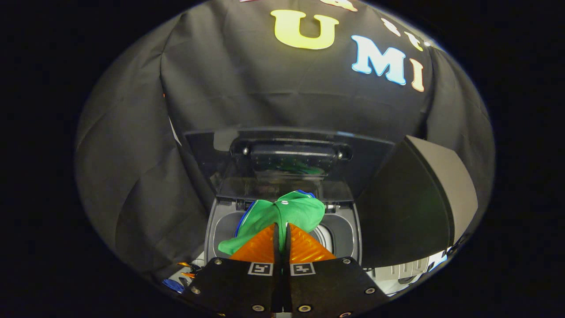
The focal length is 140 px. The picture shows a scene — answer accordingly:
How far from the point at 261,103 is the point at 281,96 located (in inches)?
3.64

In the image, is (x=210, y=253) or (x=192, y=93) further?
(x=192, y=93)

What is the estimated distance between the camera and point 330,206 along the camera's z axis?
34.6 centimetres

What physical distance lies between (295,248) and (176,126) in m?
0.688

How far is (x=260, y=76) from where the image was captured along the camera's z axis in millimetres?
488

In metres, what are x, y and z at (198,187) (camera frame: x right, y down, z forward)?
(-0.482, 0.144, 0.681)

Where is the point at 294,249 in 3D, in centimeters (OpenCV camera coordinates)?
(0.6, 7.2, 9.1)

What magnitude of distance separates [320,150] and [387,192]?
0.782 ft

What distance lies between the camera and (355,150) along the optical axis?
23.0 cm

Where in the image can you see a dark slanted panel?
(415,203)

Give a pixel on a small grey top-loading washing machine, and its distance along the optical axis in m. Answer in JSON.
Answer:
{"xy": [216, 221], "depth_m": 0.309}

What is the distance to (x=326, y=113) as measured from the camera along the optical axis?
66.4 centimetres

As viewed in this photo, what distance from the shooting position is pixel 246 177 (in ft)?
0.904

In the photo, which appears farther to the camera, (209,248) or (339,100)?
(339,100)

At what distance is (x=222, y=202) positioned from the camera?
1.147 feet

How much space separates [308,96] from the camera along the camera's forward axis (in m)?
0.596

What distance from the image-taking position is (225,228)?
1.028 ft

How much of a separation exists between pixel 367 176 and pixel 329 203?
0.126 m

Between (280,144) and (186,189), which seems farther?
(186,189)
